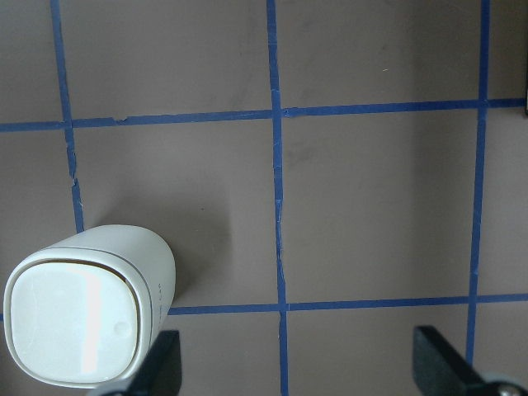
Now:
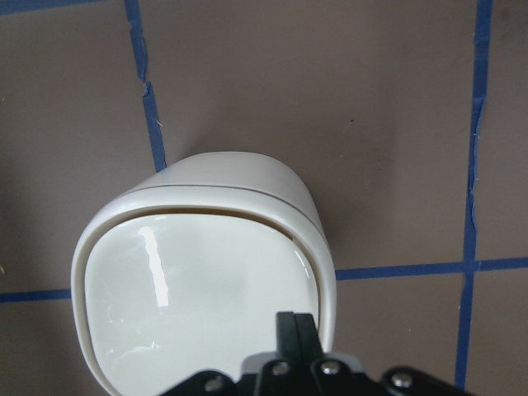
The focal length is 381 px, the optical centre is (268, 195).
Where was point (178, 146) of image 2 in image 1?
[92, 219]
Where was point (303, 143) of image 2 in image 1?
[172, 221]
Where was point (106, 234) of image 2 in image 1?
[25, 274]
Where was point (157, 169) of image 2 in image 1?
[77, 232]
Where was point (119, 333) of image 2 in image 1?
[27, 330]
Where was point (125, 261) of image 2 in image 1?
[34, 288]
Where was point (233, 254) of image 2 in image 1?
[91, 287]
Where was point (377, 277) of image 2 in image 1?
[223, 312]
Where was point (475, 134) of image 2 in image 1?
[278, 221]
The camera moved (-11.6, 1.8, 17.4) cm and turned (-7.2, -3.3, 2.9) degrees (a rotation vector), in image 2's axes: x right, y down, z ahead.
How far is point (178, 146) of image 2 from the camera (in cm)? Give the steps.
Same point in image 1: (92, 219)
Lens distortion: small
Corrected for the turn = (92, 219) rotated by (7.2, 3.3, -2.9) degrees = (118, 179)
Parallax in x = 118 - 178 = -60 px
Pixels from centre = 118 - 268 = -150 px
Depth = (focal length * move right - pixels from centre * move ahead) / parallax = (381 * (-11.6) - (-150) * 17.4) / (-60) = (-4419.6 - (-2610)) / (-60) = -1809.6 / (-60) = 30.2 cm
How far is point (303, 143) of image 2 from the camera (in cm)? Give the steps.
Same point in image 1: (172, 221)
Lens distortion: small
Corrected for the turn = (172, 221) rotated by (7.2, 3.3, -2.9) degrees = (195, 177)
Parallax in x = 195 - 303 = -108 px
Pixels from centre = 195 - 268 = -73 px
Depth = (focal length * move right - pixels from centre * move ahead) / parallax = (381 * (-11.6) - (-73) * 17.4) / (-108) = (-4419.6 - (-1270.2)) / (-108) = -3149.4 / (-108) = 29.2 cm
